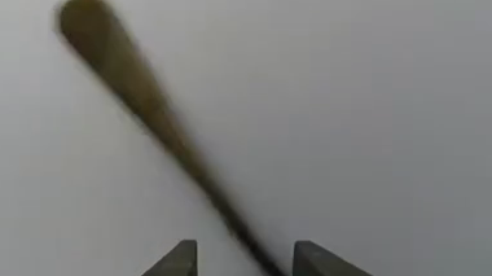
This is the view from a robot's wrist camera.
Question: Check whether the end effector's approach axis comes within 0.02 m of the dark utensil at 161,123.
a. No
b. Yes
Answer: a.

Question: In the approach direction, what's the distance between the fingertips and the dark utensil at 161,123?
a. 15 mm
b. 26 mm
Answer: b.

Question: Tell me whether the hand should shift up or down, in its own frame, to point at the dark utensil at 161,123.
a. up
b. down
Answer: a.

